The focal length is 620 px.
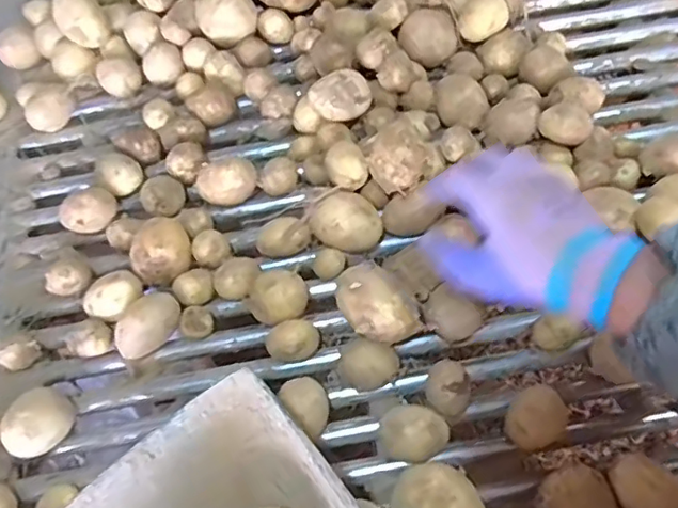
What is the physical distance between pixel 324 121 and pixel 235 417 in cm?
27.8

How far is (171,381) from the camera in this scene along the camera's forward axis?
515 mm

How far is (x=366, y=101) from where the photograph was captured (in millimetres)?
548

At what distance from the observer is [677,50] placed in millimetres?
617

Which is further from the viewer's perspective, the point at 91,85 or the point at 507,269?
the point at 91,85

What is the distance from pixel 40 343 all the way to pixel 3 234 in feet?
0.40

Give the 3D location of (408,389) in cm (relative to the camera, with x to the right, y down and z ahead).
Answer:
(5.5, 10.7, 48.9)

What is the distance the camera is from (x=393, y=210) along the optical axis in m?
0.53

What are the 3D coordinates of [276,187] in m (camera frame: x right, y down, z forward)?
(-0.056, -0.060, 0.555)

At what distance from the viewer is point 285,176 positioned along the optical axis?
55.4 cm

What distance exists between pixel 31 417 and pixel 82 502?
0.323 feet

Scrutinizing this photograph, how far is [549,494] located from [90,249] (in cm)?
44.2

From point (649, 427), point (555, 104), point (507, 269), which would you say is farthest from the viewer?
point (555, 104)

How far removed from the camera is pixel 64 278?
0.54 metres

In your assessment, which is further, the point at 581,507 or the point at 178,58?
the point at 178,58

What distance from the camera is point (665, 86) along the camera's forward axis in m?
0.60

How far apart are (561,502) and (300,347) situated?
21.2cm

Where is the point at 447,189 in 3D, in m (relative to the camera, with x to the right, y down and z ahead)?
(0.071, -0.042, 0.404)

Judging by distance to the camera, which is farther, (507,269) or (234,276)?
(234,276)

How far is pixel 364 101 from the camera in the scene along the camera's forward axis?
547 mm

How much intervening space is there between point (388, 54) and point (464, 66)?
8.4 cm

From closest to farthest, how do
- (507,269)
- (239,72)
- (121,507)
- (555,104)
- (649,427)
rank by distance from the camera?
(507,269)
(121,507)
(649,427)
(555,104)
(239,72)

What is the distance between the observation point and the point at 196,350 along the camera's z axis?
520 mm
